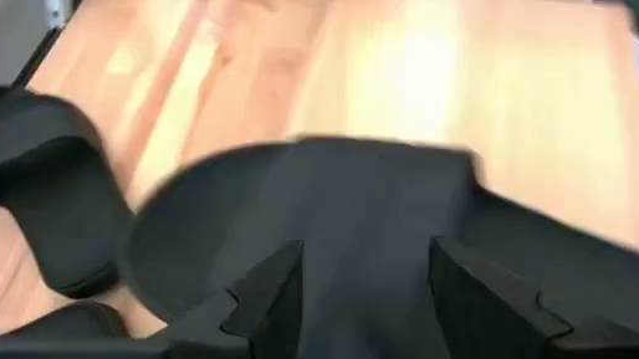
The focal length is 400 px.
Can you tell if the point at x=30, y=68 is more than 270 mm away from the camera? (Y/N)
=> Y.
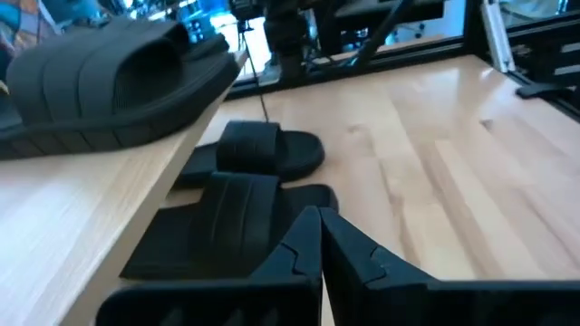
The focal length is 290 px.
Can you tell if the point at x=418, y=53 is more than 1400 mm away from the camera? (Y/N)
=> N.
